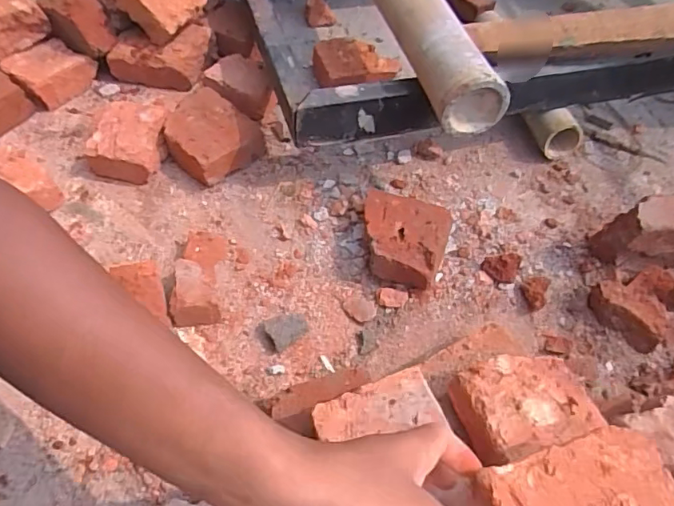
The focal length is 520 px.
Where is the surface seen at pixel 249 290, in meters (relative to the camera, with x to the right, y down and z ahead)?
(-0.103, 0.044, 0.620)

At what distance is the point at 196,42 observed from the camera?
2.647 feet

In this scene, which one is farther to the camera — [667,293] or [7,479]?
[667,293]

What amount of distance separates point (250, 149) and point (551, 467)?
539mm

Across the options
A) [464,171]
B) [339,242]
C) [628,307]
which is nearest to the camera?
[628,307]

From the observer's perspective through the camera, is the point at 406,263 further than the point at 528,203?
No

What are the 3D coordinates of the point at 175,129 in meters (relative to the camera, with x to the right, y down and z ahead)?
(-0.214, -0.164, 0.699)

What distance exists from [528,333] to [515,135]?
13.36 inches

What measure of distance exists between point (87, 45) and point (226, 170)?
29.3 centimetres

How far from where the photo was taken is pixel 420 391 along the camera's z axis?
445 mm

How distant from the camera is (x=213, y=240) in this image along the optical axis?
639 millimetres

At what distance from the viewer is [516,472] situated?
0.329 m

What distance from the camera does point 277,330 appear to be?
22.55 inches

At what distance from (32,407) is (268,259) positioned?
287 millimetres

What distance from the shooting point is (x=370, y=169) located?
29.16 inches

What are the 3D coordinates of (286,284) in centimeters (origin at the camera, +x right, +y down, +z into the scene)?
(-6.0, 3.8, 62.8)

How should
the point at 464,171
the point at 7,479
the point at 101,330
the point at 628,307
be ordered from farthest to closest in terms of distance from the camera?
the point at 464,171 → the point at 628,307 → the point at 7,479 → the point at 101,330

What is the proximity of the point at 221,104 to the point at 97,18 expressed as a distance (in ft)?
0.737

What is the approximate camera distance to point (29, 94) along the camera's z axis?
0.744 metres

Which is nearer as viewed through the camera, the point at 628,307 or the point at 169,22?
the point at 628,307

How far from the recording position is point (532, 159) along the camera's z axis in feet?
2.534

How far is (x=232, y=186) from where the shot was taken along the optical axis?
2.327 feet

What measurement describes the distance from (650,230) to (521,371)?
0.249 meters
